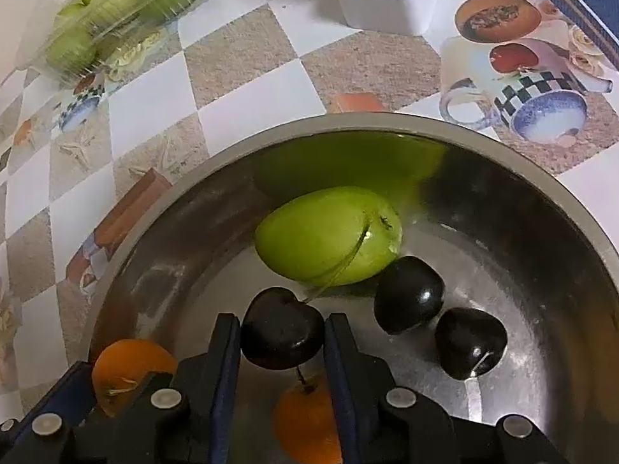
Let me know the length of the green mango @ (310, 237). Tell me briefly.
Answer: The length of the green mango @ (310, 237) is about 2.2 inches.
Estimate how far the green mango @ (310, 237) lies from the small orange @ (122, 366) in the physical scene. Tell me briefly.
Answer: The Euclidean distance from the small orange @ (122, 366) to the green mango @ (310, 237) measures 3.4 inches.
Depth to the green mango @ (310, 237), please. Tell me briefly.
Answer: The green mango @ (310, 237) sits 5.4 inches from the camera.
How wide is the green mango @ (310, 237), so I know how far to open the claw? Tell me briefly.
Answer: Width-wise, the green mango @ (310, 237) comes in at 1.4 inches.
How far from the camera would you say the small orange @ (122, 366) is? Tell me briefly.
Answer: The z-distance from the camera to the small orange @ (122, 366) is 5.3 inches.
